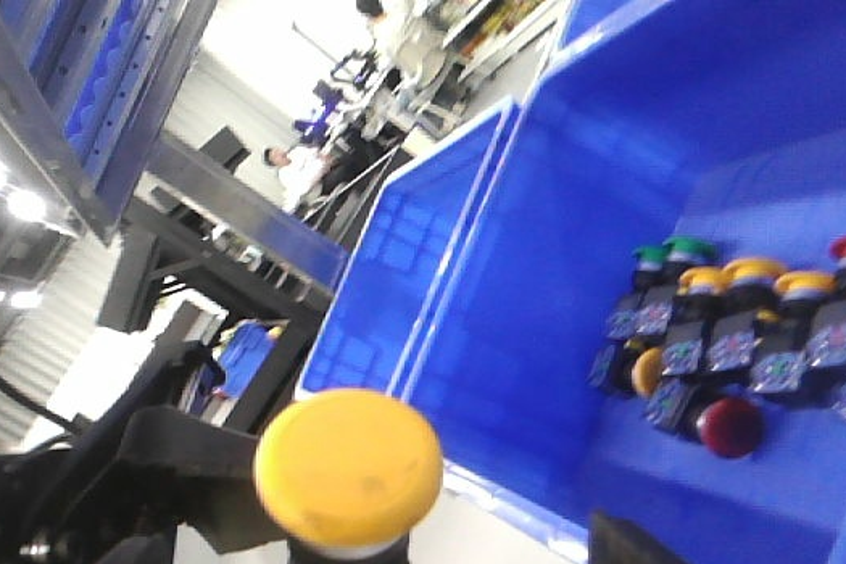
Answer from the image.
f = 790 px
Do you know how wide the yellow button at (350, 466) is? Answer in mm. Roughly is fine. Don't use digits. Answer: thirty-seven millimetres
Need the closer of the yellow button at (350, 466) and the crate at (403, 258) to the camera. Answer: the yellow button
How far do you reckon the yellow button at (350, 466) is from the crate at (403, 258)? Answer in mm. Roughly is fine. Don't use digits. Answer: nine hundred ninety-four millimetres
